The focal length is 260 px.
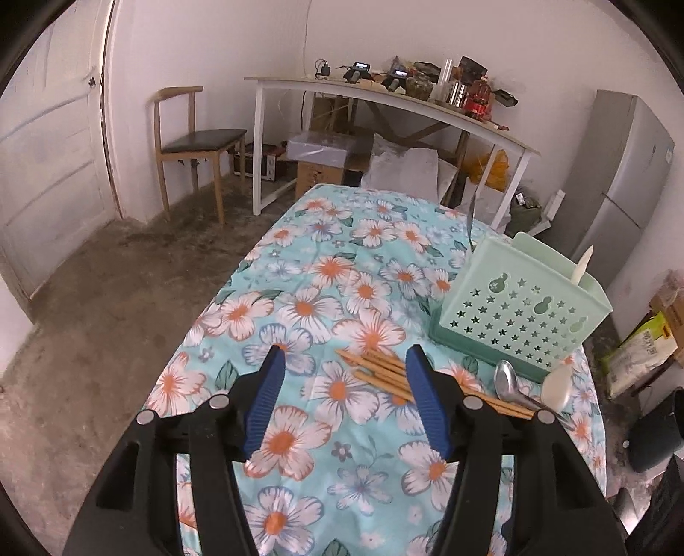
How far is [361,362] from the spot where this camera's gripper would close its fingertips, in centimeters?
11.7

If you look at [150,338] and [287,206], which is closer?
[150,338]

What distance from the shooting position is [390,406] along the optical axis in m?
0.215

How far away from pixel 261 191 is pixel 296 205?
1194mm

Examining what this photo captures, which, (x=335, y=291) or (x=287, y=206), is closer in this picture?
(x=335, y=291)

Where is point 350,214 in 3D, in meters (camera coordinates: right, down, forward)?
(0.014, -0.121, 0.422)

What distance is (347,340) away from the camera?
255 mm

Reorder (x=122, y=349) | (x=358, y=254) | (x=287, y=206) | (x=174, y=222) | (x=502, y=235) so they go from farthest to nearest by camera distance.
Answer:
(x=287, y=206), (x=174, y=222), (x=122, y=349), (x=502, y=235), (x=358, y=254)

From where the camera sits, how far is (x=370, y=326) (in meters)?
0.258

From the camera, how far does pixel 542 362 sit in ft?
0.794

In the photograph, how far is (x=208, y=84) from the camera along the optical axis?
104.2 centimetres

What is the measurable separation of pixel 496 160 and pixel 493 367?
1822mm

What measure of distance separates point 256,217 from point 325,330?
1180mm

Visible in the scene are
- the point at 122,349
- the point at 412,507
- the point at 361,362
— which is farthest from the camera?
the point at 122,349

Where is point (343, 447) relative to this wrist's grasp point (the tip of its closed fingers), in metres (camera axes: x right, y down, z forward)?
(0.002, 0.093, 0.053)

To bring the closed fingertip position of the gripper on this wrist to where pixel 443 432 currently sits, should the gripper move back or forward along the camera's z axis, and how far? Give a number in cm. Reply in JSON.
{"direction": "back", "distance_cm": 6.2}

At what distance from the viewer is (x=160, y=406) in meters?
0.178

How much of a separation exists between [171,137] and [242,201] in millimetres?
584

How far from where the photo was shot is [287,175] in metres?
1.681

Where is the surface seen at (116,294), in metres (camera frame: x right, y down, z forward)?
(-0.916, 0.028, 0.777)

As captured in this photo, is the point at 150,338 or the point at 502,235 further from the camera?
the point at 150,338

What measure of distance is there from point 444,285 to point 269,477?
12.24 inches

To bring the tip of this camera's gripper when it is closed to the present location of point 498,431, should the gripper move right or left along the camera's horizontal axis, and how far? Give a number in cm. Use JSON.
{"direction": "right", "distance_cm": 4.6}

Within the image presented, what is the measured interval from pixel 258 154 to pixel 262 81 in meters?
0.358

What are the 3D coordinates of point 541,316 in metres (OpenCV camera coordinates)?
(0.205, 0.029, 0.212)

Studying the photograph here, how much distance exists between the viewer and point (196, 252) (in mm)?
1024

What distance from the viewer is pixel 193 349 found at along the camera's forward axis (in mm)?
224
